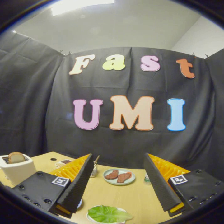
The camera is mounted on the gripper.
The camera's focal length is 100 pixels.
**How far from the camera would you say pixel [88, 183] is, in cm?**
43.4 centimeters

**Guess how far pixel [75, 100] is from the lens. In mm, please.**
927 millimeters

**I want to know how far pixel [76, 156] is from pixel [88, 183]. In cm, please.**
45.3 centimeters

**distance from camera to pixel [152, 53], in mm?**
913 millimeters

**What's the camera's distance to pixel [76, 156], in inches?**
33.0 inches

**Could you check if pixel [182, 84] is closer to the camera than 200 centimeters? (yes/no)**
Yes

